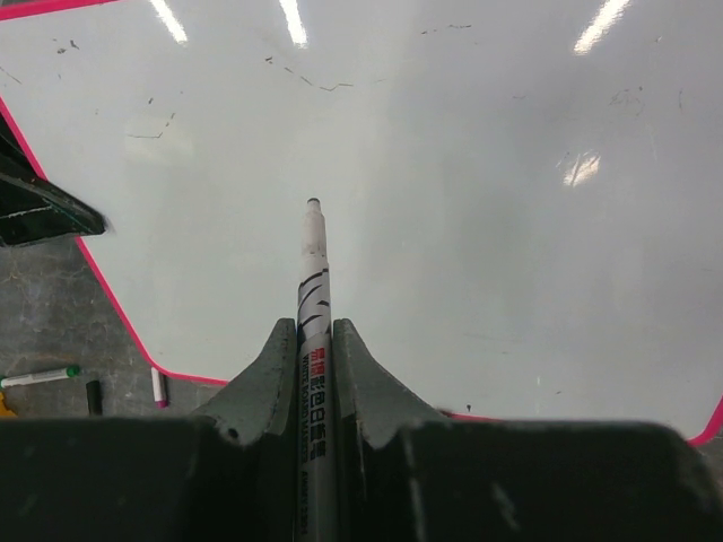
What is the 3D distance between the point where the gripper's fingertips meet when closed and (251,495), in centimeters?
10.6

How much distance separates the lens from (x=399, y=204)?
10.71 inches

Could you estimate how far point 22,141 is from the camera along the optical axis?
0.290m

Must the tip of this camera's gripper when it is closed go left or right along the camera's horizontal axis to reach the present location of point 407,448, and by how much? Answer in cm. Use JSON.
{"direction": "right", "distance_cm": 1.6}

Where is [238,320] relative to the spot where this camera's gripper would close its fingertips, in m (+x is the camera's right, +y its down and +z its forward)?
(-0.078, 0.019, 0.207)

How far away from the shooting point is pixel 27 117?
27.8cm

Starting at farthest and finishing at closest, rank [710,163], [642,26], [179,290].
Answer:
[179,290], [710,163], [642,26]

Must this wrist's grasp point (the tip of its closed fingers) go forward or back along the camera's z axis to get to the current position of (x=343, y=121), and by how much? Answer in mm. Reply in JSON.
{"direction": "forward", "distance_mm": 100}

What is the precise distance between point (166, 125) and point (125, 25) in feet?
0.175

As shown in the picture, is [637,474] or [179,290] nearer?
[637,474]

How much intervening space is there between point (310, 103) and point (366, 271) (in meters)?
0.108

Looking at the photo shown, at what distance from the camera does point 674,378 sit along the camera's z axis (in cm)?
30.2

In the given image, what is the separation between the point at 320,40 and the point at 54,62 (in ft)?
0.489

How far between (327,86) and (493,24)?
3.12 inches

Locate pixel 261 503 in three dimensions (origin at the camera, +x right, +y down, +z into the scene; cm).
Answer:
(-1.0, 2.4, 4.9)

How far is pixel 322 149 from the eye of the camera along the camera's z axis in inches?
10.28

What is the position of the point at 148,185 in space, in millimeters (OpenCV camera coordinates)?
(-134, -54, 297)

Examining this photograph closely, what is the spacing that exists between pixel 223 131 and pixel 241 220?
5.8cm

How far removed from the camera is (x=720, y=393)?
30.0cm

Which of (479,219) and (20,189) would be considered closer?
(479,219)

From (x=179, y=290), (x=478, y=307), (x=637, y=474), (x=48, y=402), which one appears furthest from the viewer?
(x=48, y=402)

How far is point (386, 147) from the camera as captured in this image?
0.253 m

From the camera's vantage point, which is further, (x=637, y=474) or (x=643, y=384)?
(x=643, y=384)

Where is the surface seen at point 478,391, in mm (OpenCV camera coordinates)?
(81, 84, 347)

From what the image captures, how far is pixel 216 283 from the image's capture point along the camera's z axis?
1.110 feet

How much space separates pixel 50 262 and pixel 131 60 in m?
0.359

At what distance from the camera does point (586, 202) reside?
0.815 feet
